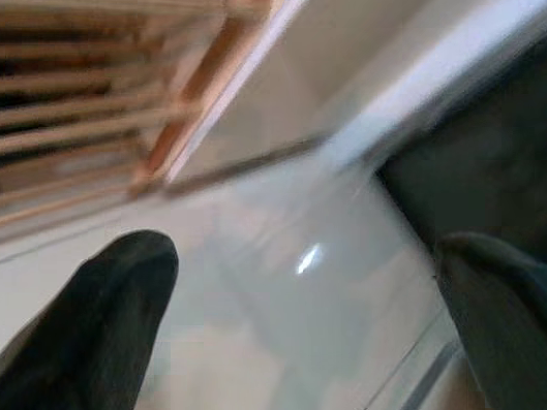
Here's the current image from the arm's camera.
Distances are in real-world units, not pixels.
For the log: distance between the spot at (480, 274) and the spot at (480, 25)? Use a full sentence.

A string stretched from the spot at (480, 274) to the spot at (480, 25) would measure 91.1cm.

How far off is the spot at (480, 274) from whoever took this picture? Tell me briefly.

From the lens, the spot at (480, 274) is about 8.2cm away.

What distance separates the spot at (207, 10) from the camera? Use a full sentence.

The estimated depth of the spot at (207, 10) from the camera is 49.2cm.

Which is closest to the camera between the spot at (43, 256) and the spot at (480, 25)? Use a full sentence.

Out of the spot at (43, 256) and the spot at (480, 25), closest to the camera is the spot at (43, 256).

Report the depth value at the spot at (373, 52). Use a full sentence.

The z-distance from the camera to the spot at (373, 52) is 81.6cm.

